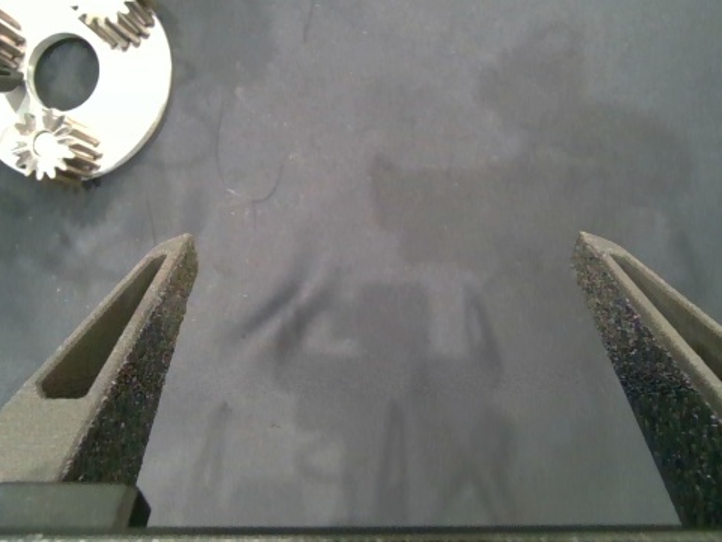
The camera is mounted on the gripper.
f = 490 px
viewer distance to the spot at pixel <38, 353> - 0.307 m
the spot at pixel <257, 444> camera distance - 0.296 m
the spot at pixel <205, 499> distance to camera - 0.297 m
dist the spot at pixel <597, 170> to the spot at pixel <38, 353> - 0.365 m
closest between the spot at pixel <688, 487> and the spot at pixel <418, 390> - The spot at pixel <688, 487>
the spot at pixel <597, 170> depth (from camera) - 0.288 m
